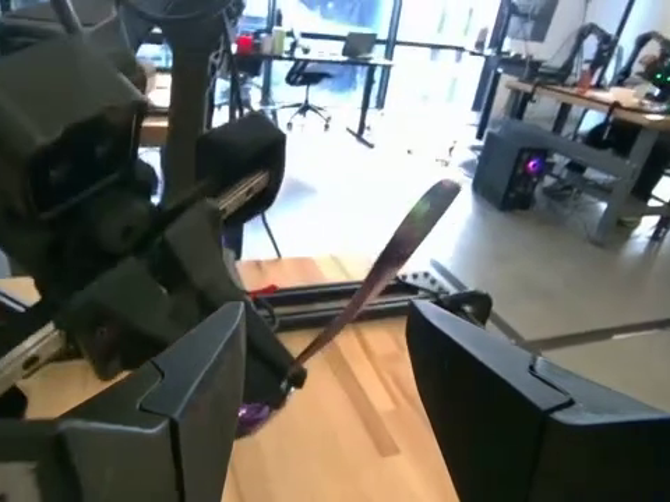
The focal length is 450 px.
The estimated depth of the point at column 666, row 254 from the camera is 3.17 m.
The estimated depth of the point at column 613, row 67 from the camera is 3.54 m.
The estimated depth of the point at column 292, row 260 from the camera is 0.75 m.
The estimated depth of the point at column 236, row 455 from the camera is 0.43 m.
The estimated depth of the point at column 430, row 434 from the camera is 0.49 m.
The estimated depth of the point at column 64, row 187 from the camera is 0.15 m.
